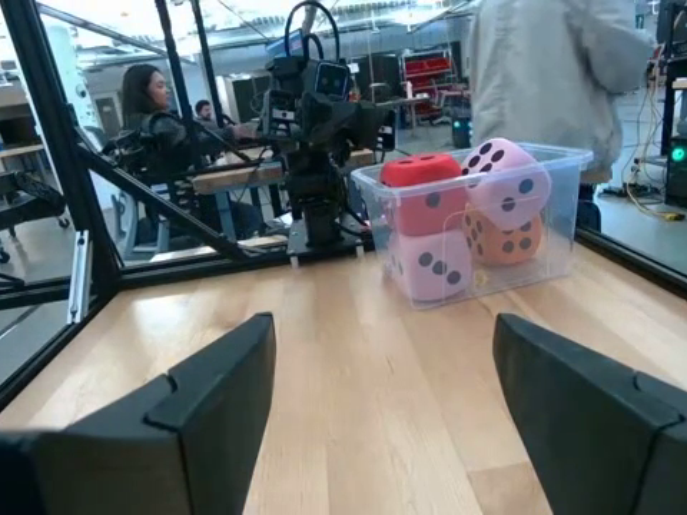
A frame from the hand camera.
Q1. Compared to 0.048 m, is the pink die at [510, 195] wider? (Y/N)
A1. Y.

Q2. depth from camera for the pink die at [510, 195]
Measure in m. Just the number.
A2. 0.508

Q3. Distance between the orange die at [500, 248] and the red die at [424, 213] please
Measure in m. Just the number.
A3. 0.107

